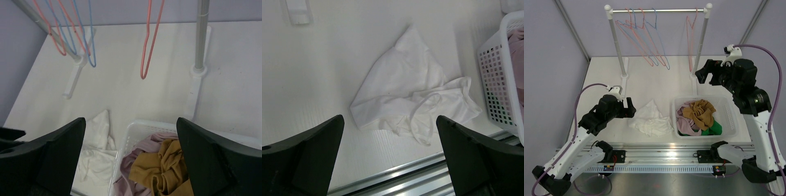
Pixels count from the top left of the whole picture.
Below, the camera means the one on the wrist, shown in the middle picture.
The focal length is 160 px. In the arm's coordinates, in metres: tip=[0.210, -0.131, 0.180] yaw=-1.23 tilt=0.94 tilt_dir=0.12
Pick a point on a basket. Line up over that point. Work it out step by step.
Basket: pixel (503, 82)
Going straight down, the gripper lands at: (367, 112)
Offset right in the picture ≈ 0.258 m
Offset up in the picture ≈ 0.063 m
Picture right, in the arm's axes = (cos(yaw), sin(yaw)) = (cos(-1.23), sin(-1.23)) = (0.334, -0.942)
Picture up, in the arm's axes = (-sin(yaw), cos(yaw)) = (0.942, 0.334)
Move = offset right * picture right + offset up * picture up = 0.258 * (0.334, -0.942) + 0.063 * (0.942, 0.334) = (0.146, -0.222) m
Goal = tip + move = (0.210, -0.131) + (0.146, -0.222) = (0.356, -0.353) m
Distance to move = sqrt(0.146^2 + (-0.222)^2) = 0.266 m
Lined up before moving (within 0.02 m)? 0.266 >= 0.02, so no
